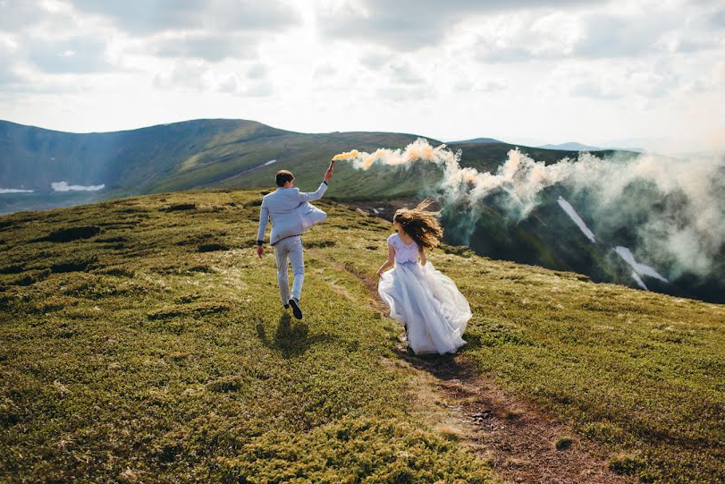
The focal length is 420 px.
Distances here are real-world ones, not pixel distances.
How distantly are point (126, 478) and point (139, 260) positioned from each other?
26026 mm

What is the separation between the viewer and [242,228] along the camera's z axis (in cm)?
4903

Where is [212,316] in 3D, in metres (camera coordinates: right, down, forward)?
(-6.47, 3.21, 18.58)

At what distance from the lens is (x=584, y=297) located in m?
27.9

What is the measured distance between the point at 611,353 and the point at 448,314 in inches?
252

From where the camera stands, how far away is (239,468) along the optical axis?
9411 millimetres

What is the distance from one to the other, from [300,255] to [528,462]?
38.3ft

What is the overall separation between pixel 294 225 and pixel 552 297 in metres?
18.3

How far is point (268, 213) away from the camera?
17837 mm

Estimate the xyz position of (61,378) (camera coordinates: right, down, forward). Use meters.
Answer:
(-8.47, 3.85, 12.28)

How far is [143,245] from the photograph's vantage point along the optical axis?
3993 centimetres

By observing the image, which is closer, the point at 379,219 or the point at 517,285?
the point at 517,285

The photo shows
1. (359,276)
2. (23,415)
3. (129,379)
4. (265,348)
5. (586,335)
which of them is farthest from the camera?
(359,276)

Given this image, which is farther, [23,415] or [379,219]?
[379,219]

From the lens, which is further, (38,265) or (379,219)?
(379,219)

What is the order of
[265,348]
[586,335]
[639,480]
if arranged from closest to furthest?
[639,480] < [265,348] < [586,335]

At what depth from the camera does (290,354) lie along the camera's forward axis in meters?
14.9

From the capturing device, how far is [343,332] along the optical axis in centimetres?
1723

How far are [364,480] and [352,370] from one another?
4907 millimetres

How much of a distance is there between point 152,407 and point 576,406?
37.8 feet

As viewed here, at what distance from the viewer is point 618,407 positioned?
11689 millimetres

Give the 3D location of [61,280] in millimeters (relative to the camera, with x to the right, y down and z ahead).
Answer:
(-16635, 2132, 24091)

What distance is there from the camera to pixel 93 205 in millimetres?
75614
